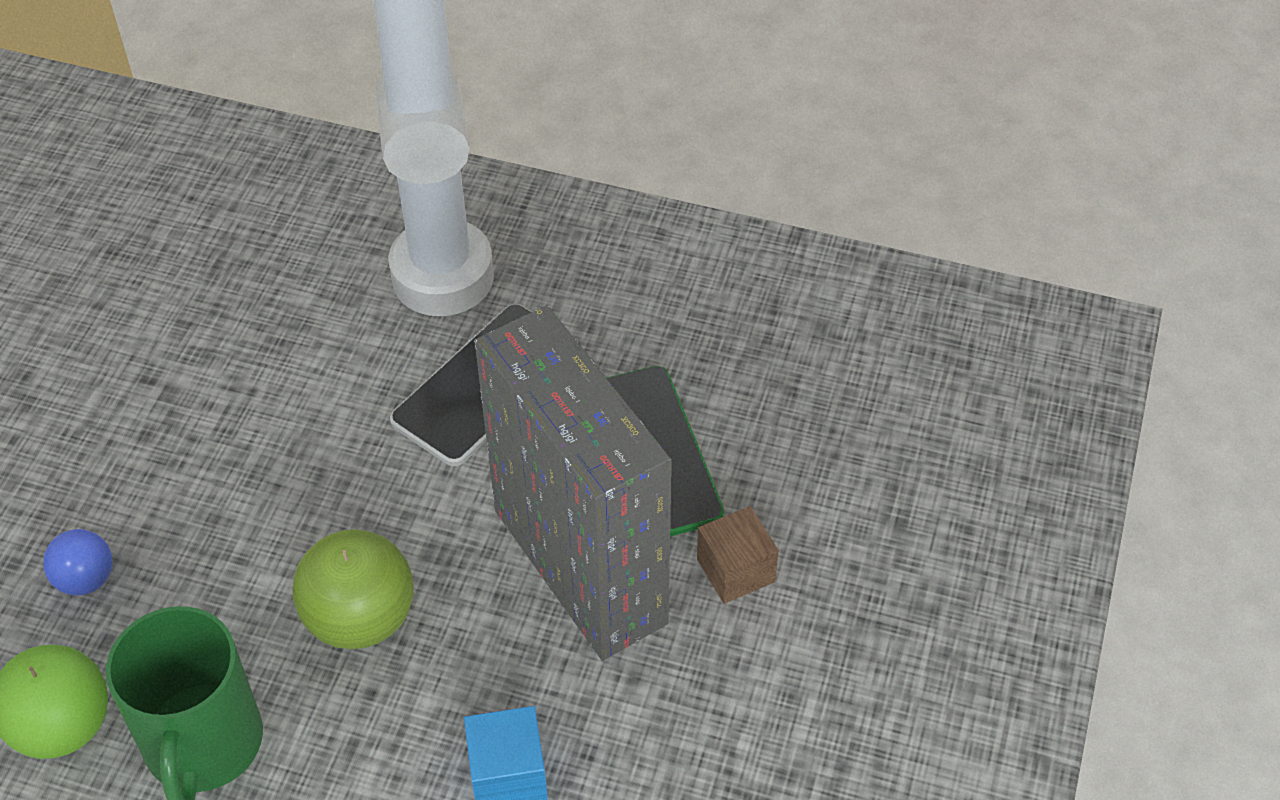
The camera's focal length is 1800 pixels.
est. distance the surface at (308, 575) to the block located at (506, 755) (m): 0.2
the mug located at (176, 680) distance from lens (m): 1.2
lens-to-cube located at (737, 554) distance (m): 1.3
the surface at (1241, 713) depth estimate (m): 2.2
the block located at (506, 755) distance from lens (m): 1.2
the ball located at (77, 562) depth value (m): 1.3
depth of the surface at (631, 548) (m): 1.2
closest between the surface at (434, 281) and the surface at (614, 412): surface at (614, 412)
